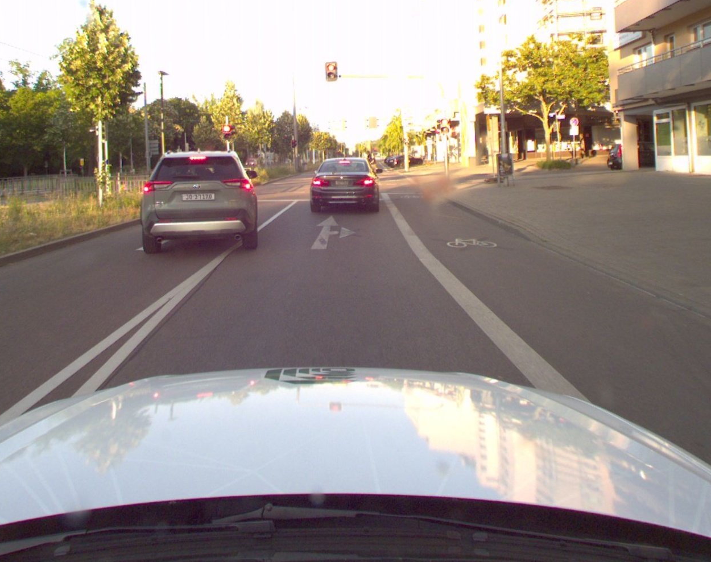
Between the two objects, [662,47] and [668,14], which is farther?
[662,47]

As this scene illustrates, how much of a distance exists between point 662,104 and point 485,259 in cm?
1949

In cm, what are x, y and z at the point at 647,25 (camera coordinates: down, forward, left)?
(-1004, 2165, -1159)

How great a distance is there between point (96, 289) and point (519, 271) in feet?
17.0

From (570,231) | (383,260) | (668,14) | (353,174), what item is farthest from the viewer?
(668,14)

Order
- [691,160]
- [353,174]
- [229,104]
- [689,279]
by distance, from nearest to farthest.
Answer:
[689,279] < [353,174] < [691,160] < [229,104]

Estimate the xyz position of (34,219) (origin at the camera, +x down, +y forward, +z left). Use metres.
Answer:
(-1.30, 11.78, 7.27)

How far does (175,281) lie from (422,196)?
13.6 m

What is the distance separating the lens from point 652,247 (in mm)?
8181

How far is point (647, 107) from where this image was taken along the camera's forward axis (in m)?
24.3

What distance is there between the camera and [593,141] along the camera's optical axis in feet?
182

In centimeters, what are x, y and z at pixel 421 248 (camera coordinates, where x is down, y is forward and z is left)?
(-55, 901, -100)

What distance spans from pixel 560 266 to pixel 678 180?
12838 mm

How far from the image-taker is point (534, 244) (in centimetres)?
928

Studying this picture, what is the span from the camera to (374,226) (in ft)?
38.1

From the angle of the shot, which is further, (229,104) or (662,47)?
(229,104)

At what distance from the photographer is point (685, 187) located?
15233 mm

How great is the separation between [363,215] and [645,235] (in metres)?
6.25

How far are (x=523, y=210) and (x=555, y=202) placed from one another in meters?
1.80

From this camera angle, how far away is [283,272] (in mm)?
7278

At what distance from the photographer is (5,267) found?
759cm

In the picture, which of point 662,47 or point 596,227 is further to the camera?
point 662,47

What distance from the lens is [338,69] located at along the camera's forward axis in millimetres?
24870
